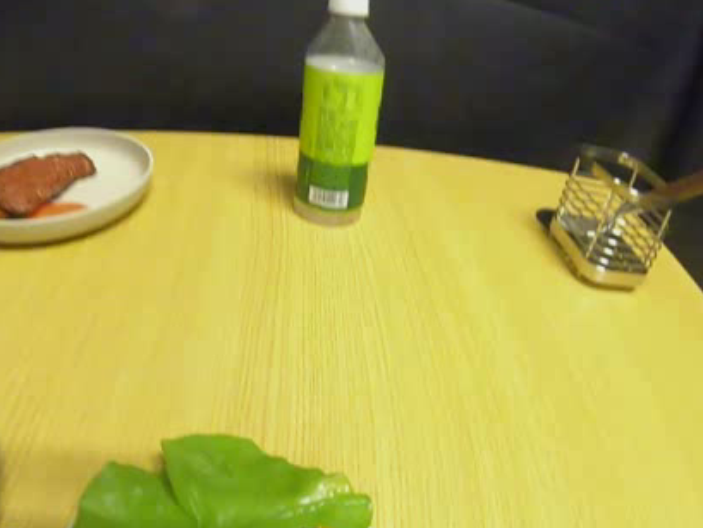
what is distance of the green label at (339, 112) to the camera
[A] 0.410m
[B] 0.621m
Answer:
[A]
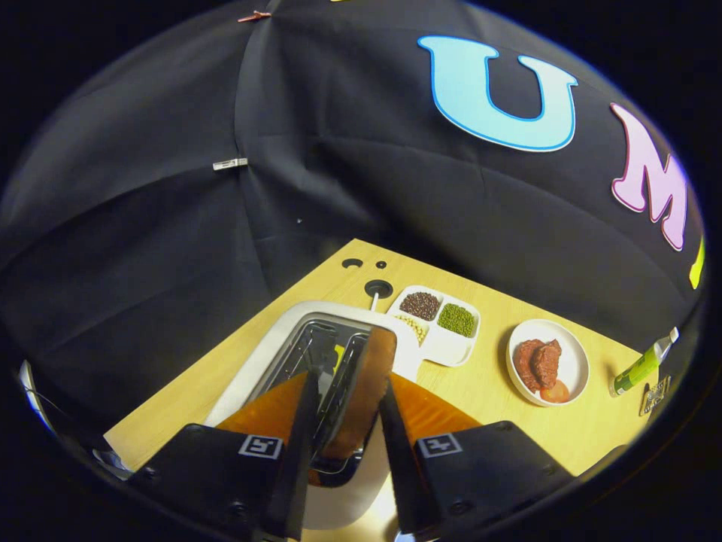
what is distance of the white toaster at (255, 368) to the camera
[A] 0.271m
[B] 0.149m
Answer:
[B]
